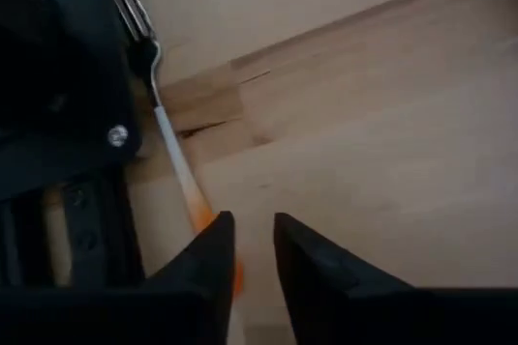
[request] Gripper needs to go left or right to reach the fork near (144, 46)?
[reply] left
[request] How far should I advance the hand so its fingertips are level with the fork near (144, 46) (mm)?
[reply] 90
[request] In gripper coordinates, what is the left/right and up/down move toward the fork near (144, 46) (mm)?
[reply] 58 left, 63 up
